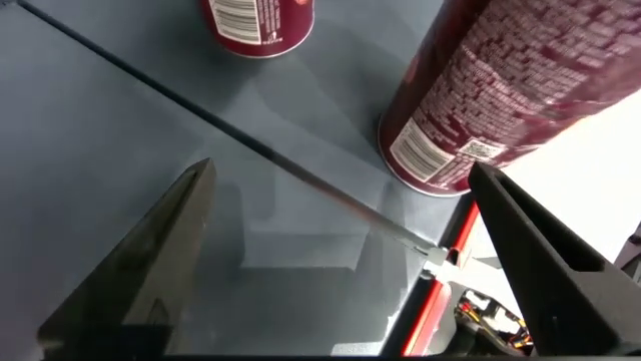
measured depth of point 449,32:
4.0 inches.
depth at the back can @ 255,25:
6.8 inches.
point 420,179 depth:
6.6 inches.
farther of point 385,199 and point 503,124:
Point 385,199.
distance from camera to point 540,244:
3.5 inches.
